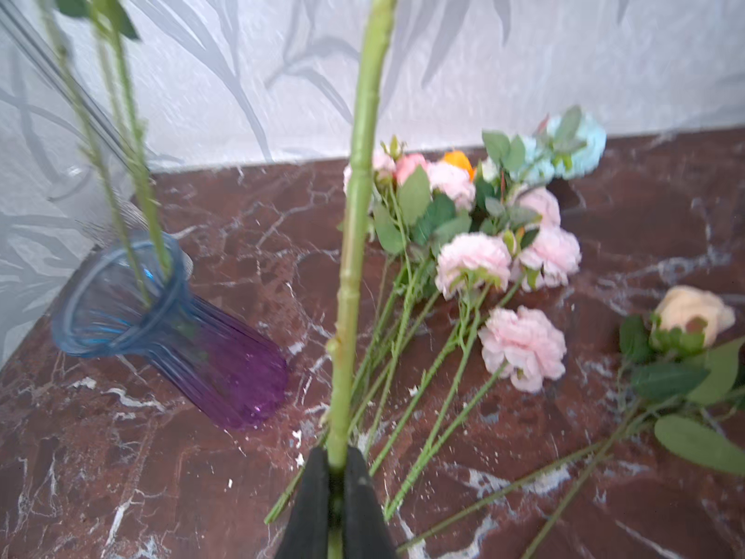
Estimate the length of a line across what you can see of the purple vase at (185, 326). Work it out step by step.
True size ≈ 22.3 cm
Edge pixels: (75, 274), (287, 375)
Size in pixels = √((287 − 75)² + (375 − 274)²) = 235 px
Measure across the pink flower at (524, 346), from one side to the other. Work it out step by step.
True size ≈ 7.2 cm
Edge pixels: (506, 377), (544, 314)
Size in pixels = √((544 − 506)² + (377 − 314)²) = 74 px
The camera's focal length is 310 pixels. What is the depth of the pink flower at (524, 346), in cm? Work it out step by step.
Distance from the camera = focal length × true size / size in pixels = 310 × 7.2 / 74 = 30.2 cm
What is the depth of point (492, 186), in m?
0.409
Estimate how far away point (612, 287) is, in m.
0.350
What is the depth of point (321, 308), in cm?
43.9
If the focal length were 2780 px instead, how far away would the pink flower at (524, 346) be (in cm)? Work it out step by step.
Distance from the camera = focal length × true size / size in pixels = 2780 × 7.2 / 74 = 270.5 cm
